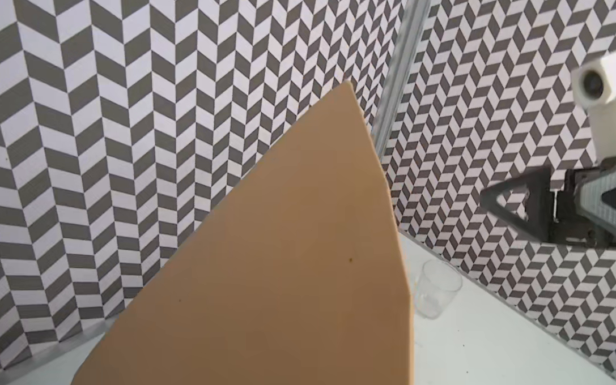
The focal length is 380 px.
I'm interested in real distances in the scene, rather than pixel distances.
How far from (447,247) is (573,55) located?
424 mm

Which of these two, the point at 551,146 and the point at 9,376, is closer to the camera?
the point at 9,376

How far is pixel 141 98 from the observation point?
0.470 metres

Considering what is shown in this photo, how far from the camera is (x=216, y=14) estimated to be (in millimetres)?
476

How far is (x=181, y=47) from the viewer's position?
1.545 feet

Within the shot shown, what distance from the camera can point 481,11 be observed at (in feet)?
2.107

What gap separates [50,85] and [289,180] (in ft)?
1.065

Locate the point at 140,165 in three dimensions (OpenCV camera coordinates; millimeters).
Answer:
(-194, -27, 508)

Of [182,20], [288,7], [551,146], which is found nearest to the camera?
[182,20]

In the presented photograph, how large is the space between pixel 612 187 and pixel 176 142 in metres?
0.475

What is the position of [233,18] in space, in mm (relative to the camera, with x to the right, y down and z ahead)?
(-82, -192, 493)

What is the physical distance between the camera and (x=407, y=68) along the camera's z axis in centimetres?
76.1

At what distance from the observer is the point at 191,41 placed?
18.66 inches

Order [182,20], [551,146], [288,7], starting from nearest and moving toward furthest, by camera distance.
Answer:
[182,20], [288,7], [551,146]

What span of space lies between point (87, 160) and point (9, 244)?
10.6 cm

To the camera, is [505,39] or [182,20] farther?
[505,39]

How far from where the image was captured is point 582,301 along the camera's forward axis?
2.052 feet

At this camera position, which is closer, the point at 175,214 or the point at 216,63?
the point at 216,63

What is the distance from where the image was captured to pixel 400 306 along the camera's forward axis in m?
0.108

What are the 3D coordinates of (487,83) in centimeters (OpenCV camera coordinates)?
(33.2, -18.7, 66.4)

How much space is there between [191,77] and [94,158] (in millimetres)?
135

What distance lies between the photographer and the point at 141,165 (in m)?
0.510

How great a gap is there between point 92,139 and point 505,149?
24.80 inches
